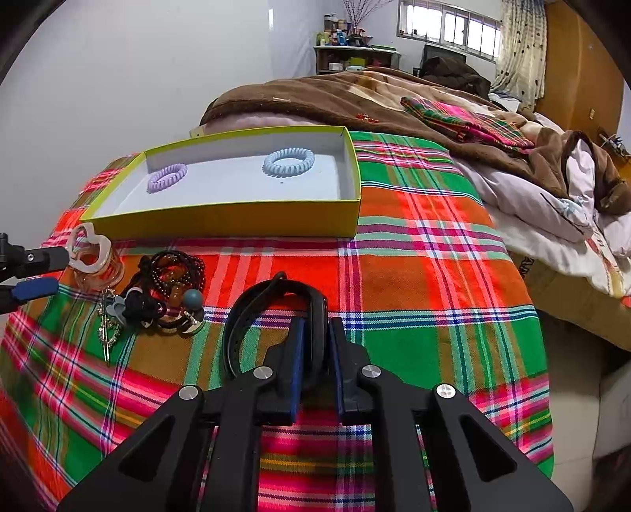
what is distance of point (442, 231) to the camera 0.176 m
Tell me the distance from the viewpoint to point (241, 158). 0.263 m
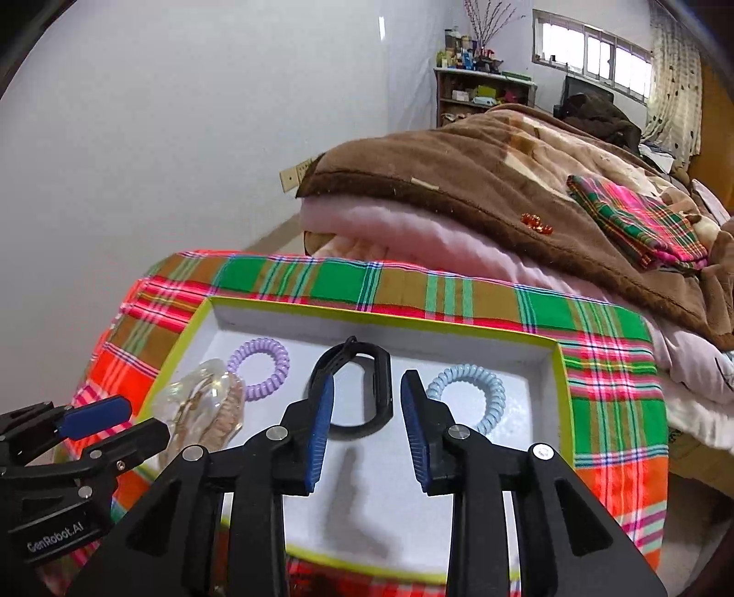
what is distance of point (289, 112) to the camera 0.894 m
Tell me the distance from the viewpoint to point (384, 456). 0.156 m
